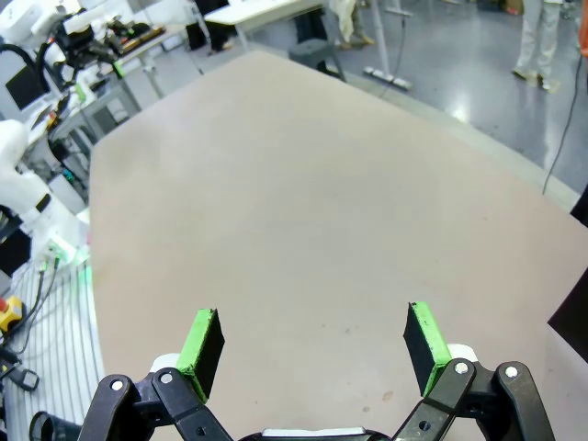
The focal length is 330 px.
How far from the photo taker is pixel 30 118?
2.295 metres

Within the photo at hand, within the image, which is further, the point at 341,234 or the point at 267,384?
the point at 341,234

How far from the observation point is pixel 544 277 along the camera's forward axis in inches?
11.22

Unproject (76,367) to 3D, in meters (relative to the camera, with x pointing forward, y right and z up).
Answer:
(0.550, -0.452, -0.287)

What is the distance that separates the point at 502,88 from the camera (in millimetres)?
2025

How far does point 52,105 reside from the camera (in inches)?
85.04

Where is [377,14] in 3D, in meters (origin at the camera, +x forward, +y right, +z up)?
(2.239, 0.664, 1.721)

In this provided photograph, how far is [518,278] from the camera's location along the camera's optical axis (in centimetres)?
29.7

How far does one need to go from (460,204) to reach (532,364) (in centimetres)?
21.1

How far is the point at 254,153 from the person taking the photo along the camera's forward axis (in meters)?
0.565

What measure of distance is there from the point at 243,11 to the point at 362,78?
1.347 m

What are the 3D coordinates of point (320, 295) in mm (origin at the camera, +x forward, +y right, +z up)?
(358, 28, -72)

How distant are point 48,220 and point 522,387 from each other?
3.070 ft

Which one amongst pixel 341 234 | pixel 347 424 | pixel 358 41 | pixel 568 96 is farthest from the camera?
pixel 358 41

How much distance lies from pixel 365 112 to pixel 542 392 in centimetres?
50.1

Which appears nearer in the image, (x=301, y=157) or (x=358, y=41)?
(x=301, y=157)

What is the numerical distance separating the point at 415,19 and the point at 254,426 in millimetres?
4321

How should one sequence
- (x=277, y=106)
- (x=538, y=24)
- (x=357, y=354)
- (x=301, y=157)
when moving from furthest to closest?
(x=538, y=24) > (x=277, y=106) > (x=301, y=157) > (x=357, y=354)

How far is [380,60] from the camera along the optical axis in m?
2.524

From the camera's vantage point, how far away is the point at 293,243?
0.416 metres

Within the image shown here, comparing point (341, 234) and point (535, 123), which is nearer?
point (341, 234)

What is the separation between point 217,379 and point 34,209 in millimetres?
690

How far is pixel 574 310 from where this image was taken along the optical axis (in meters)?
0.212
